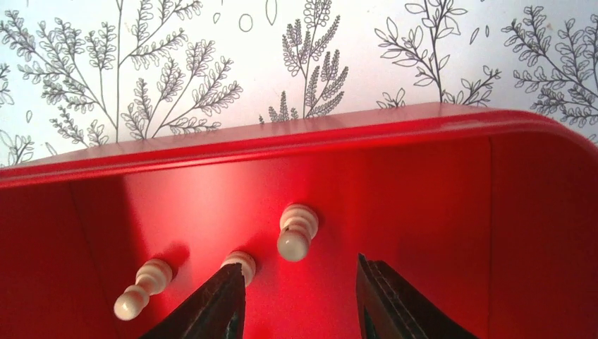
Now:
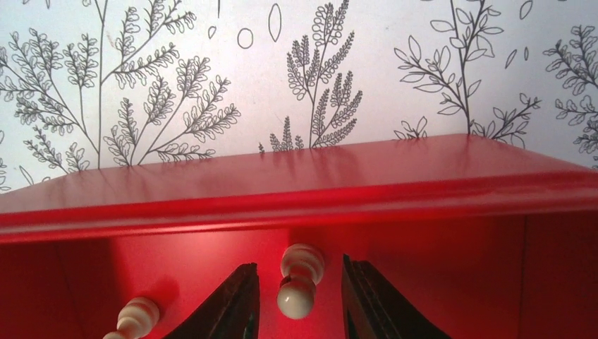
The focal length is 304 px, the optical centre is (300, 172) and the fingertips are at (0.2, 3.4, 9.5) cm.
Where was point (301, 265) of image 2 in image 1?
[299, 220]
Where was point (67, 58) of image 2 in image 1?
[88, 43]
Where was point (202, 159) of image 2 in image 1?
[209, 131]
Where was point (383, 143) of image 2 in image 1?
[368, 112]
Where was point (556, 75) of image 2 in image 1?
[513, 49]
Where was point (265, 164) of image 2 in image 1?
[264, 133]
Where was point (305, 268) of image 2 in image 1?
[302, 222]
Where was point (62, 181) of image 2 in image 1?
[83, 152]
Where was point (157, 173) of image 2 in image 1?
[168, 143]
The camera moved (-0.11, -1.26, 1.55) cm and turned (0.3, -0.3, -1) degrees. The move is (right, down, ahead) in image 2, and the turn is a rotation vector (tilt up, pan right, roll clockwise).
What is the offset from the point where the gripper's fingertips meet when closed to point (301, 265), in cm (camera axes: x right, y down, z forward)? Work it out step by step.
Match in image 1: (299, 220)
Lens distortion: small
With the camera's turn undone = (299, 220) rotated by (-0.3, 0.3, 1) degrees = (300, 222)
Shift in y = 222 - 265 = -43 px
Pixels from centre = 222 - 172 = 50 px
Depth = (focal length * move down - pixels from centre * move ahead) / shift = (304 * (-1.26) - 50 * 1.55) / (-43) = (-383.04 - 77.5) / (-43) = -460.54 / (-43) = 10.7 cm
Right of the camera = (x - centre x) * depth / focal length = (301 - 300) * 10.7 / 304 = 0.0 cm
Down from the camera = (y - centre y) * depth / focal length = (265 - 172) * 10.7 / 304 = 3.3 cm
Offset = (right, down, depth) - fingertips = (0.0, 3.3, 10.7) - (0.2, 3.4, 9.5) = (-0.2, -0.1, 1.2) cm
Between the fingers? maybe
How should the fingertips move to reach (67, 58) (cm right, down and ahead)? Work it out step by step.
Match in image 1: (88, 43)
Lens distortion: small
With the camera's turn undone = (88, 43) rotated by (-0.3, 0.3, 1) degrees = (93, 42)
Shift in x = 93 - 67 = 26 px
Pixels from centre = 93 - 300 = -207 px
Depth = (focal length * move right - pixels from centre * move ahead) / shift = (304 * (-0.11) - (-207) * 1.55) / 26 = (-33.44 - (-320.85)) / 26 = 287.41 / 26 = 11.1 cm
Right of the camera = (x - centre x) * depth / focal length = (67 - 300) * 11.1 / 304 = -8.5 cm
Down from the camera = (y - centre y) * depth / focal length = (58 - 172) * 11.1 / 304 = -4.2 cm
Offset = (right, down, depth) - fingertips = (-8.5, -4.2, 11.1) - (0.2, 3.4, 9.5) = (-8.7, -7.6, 1.6) cm
Between the fingers? no
